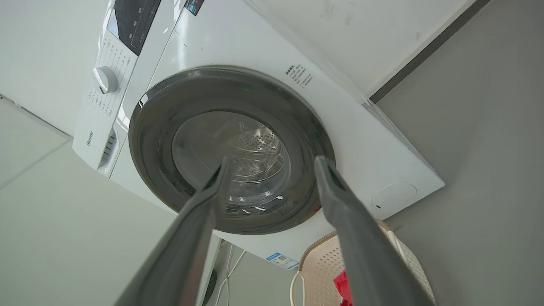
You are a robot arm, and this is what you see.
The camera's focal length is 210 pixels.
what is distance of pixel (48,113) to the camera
50.2 in

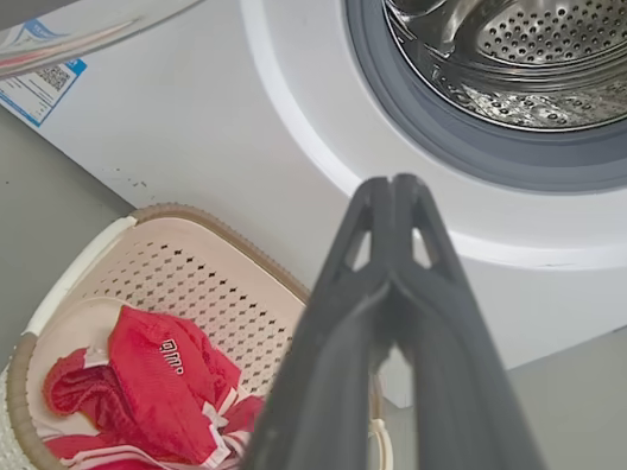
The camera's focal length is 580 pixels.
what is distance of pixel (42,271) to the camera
23.2 in

